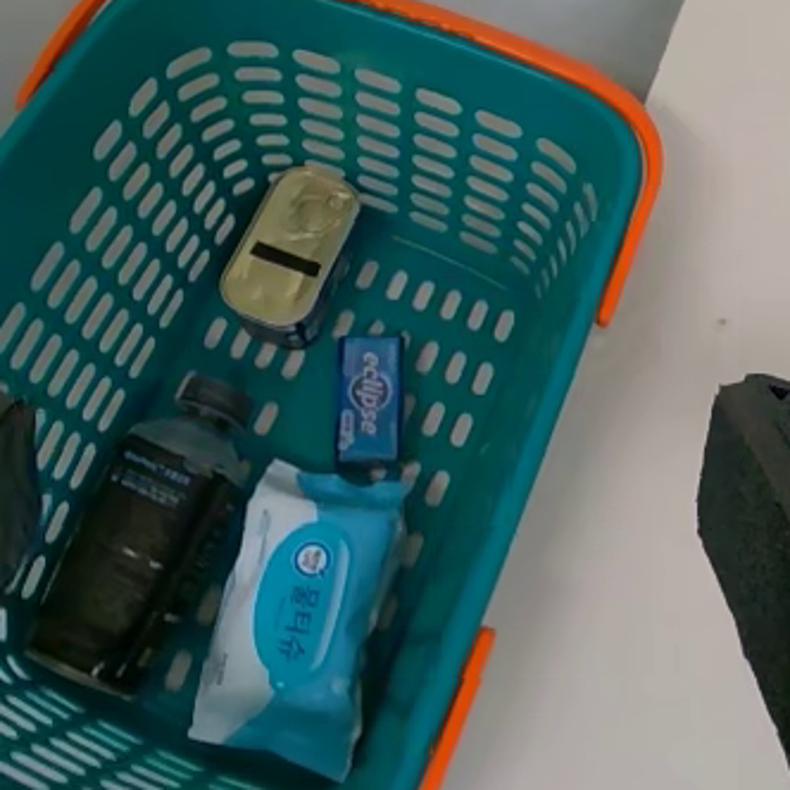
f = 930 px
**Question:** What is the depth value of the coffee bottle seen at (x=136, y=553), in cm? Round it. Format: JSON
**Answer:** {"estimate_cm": 46}

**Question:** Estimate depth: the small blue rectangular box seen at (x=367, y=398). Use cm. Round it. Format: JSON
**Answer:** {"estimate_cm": 53}

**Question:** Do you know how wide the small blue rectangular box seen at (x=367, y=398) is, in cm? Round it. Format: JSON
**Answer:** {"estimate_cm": 4}

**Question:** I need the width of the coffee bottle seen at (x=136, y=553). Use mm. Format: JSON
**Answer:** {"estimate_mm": 81}

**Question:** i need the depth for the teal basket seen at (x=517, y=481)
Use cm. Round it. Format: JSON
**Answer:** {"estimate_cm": 34}

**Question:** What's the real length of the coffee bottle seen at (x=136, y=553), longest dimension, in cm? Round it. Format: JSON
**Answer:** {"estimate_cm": 16}

